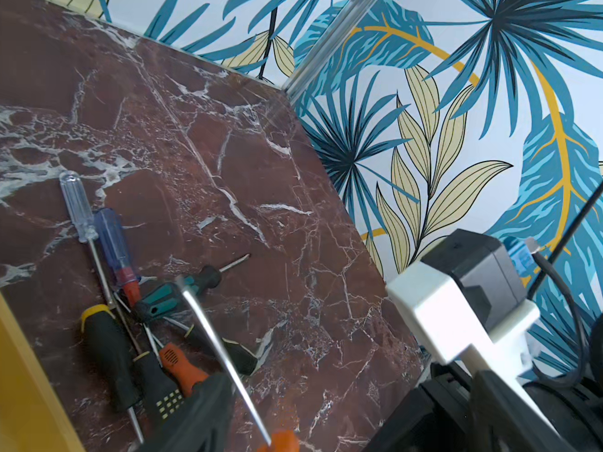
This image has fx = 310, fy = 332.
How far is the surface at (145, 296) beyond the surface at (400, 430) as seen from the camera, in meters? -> Roughly 0.209 m.
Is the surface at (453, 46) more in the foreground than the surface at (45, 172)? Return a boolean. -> False
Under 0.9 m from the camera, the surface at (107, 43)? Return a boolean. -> True
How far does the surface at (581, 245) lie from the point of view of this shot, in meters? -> Roughly 0.472 m.
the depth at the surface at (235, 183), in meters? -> Roughly 0.525 m.
